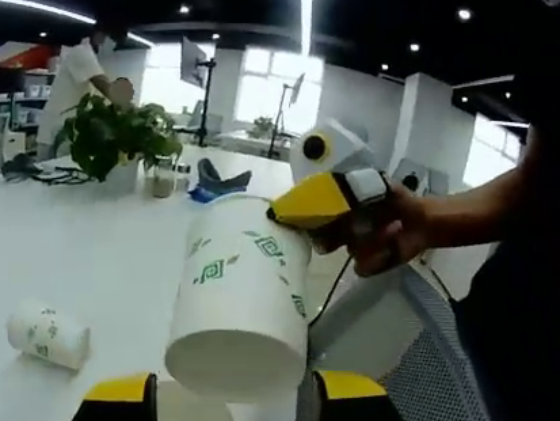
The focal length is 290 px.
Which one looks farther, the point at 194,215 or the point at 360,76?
the point at 360,76

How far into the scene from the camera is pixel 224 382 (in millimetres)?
95

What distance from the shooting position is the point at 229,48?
5.047 m

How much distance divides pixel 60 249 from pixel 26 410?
356mm

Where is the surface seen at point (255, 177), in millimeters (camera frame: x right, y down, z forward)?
(-111, -154, 1324)

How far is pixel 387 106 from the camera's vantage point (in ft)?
17.233

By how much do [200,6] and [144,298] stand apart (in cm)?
510.2

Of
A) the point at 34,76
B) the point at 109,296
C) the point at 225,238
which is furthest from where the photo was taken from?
the point at 34,76

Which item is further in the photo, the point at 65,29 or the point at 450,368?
the point at 65,29

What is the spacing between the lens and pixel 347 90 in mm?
5230

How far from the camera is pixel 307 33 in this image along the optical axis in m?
3.901

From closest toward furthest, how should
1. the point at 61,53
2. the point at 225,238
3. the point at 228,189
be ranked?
the point at 225,238, the point at 228,189, the point at 61,53

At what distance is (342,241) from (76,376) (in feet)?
1.011

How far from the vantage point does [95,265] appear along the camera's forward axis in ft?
1.361

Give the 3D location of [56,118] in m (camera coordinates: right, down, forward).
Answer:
(-1.196, -0.554, 1.175)

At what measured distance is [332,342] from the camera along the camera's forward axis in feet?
1.160

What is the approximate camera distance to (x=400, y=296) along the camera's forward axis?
0.305 m

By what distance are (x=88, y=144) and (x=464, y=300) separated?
878mm

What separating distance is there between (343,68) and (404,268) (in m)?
5.750

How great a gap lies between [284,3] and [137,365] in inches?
188.20

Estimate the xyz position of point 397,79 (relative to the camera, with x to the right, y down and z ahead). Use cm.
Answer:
(251.5, -270.4, 515.5)

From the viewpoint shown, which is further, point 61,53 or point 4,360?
point 61,53

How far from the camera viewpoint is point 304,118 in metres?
5.300
